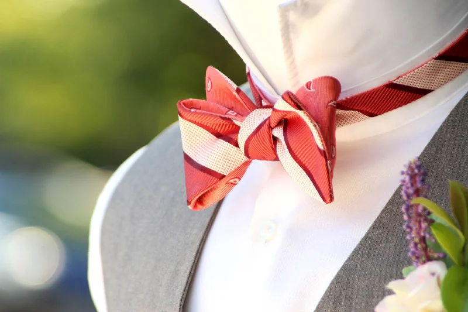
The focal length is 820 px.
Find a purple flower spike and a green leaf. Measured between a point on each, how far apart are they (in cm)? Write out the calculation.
Purple flower spike: pixel (416, 213), depth ≈ 49.0 cm
Green leaf: pixel (439, 213), depth ≈ 47.8 cm
Gap in the image plane ≈ 1.0 cm
Depth gap = 49.0 − 47.8 = 1.2 cm
Distance = √(gap in the image plane² + depth gap²) = √(1.0² + 1.2²) = 1.6 cm
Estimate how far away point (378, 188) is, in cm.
73.4
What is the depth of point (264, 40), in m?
0.73
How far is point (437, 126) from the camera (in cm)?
72.7
